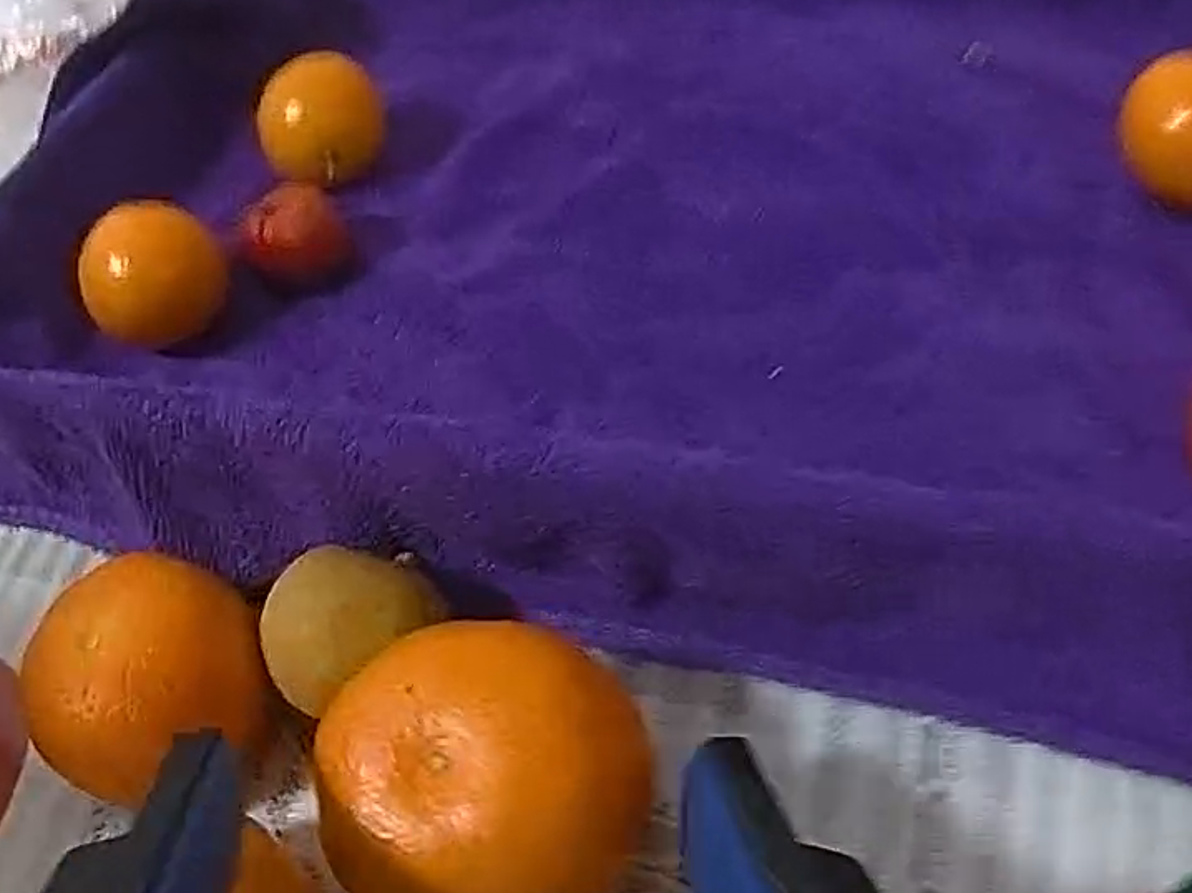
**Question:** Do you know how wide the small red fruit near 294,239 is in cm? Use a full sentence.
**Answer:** The span of the small red fruit near 294,239 from edge to edge is 2cm.

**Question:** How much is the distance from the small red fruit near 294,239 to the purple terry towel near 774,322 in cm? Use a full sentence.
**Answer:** The actual distance between the small red fruit near 294,239 and the purple terry towel near 774,322 is close to 10cm.

